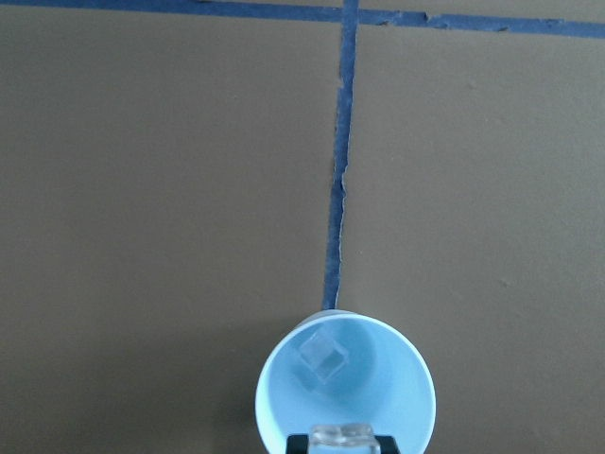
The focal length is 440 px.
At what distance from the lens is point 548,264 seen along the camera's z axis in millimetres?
271

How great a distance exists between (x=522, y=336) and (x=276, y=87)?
0.218m

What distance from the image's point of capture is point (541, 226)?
0.272m

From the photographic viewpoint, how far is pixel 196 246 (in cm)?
27.4

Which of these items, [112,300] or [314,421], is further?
[112,300]

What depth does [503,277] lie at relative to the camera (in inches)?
10.68

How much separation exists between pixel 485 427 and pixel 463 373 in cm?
3.6

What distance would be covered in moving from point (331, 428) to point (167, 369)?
0.157 metres

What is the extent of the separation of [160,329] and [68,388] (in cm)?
6.8

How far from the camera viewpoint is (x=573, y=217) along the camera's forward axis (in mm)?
272

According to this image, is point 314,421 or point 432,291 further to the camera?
point 432,291

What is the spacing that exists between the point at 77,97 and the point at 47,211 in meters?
0.075

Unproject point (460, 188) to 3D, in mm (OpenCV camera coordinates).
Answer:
(98, -23, 274)

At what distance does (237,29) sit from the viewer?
0.280 m

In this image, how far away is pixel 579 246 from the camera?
0.272m

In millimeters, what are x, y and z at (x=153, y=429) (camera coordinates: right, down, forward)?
(-93, 126, 270)

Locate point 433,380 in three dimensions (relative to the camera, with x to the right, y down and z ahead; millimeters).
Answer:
(80, 96, 270)

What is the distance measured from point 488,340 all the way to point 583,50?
19.3 cm

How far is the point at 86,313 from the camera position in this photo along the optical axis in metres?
0.273

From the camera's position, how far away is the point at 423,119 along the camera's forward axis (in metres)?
0.276
